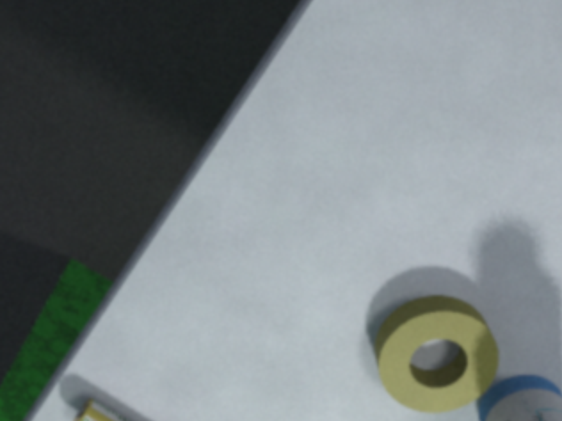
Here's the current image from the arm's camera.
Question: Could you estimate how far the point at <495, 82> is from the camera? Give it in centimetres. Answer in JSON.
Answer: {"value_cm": 38.4}

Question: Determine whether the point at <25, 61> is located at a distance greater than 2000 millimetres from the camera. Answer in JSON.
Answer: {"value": false}

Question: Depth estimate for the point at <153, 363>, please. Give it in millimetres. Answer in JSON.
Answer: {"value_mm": 440}

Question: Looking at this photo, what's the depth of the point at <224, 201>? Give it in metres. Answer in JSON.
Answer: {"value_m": 0.404}

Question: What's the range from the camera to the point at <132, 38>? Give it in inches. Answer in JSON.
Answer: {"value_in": 46.5}

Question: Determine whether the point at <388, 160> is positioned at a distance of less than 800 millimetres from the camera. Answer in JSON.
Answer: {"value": true}

